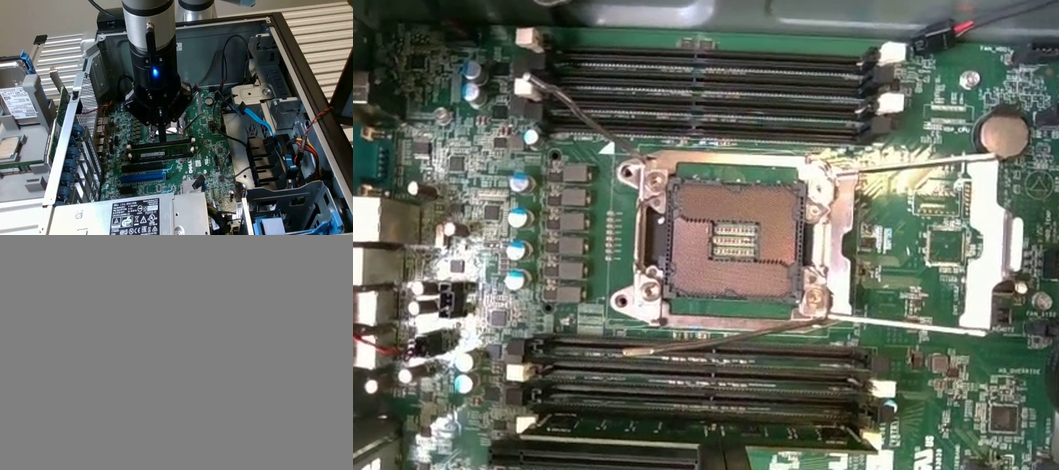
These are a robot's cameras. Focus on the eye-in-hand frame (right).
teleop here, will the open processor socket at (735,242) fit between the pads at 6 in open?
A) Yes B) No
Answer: A) Yes
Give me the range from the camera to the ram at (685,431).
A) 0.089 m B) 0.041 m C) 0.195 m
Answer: C) 0.195 m
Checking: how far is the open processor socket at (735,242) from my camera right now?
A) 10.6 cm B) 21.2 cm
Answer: B) 21.2 cm
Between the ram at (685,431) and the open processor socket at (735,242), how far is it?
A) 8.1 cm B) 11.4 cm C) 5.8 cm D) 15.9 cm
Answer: A) 8.1 cm
